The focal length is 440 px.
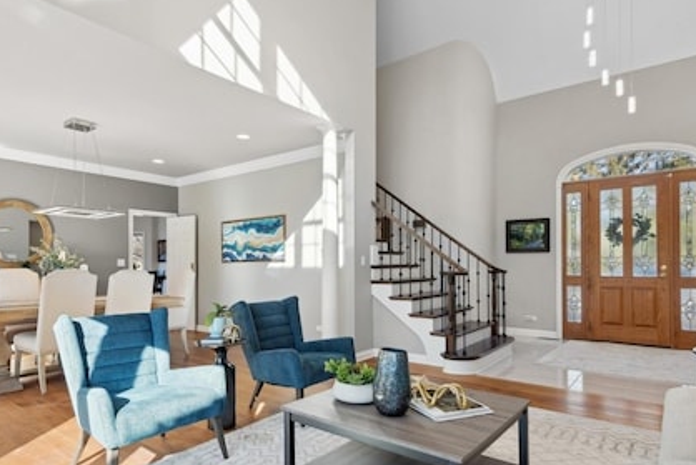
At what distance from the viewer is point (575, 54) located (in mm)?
6592

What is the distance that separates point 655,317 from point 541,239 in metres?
1.70

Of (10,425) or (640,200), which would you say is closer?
(10,425)

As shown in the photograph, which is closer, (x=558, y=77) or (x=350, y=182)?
(x=350, y=182)

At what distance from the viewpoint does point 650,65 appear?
6395mm

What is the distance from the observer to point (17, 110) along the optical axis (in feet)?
13.8

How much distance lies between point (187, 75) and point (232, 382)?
249cm

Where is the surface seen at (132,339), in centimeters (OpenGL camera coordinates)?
(-135, -66, -258)

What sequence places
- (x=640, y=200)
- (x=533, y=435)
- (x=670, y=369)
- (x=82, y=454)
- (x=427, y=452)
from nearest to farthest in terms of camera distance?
(x=427, y=452), (x=82, y=454), (x=533, y=435), (x=670, y=369), (x=640, y=200)

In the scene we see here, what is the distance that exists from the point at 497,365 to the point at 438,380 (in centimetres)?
112

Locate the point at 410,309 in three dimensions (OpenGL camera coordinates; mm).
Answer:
(695, -913, -5227)

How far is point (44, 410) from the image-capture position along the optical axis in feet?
10.6

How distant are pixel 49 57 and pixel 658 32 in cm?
678

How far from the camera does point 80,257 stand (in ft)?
20.5

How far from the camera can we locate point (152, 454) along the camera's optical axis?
2.57 m

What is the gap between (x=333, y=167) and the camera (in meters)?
5.25

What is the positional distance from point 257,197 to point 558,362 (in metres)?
4.57

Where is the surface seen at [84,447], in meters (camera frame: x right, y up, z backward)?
(-1.58, -1.28, -2.40)

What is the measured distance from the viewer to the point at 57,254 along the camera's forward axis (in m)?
5.59

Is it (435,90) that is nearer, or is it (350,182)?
(350,182)

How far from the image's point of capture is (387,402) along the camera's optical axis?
2066 mm

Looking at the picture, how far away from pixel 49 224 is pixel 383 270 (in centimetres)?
483

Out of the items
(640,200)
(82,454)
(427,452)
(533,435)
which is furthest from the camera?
(640,200)
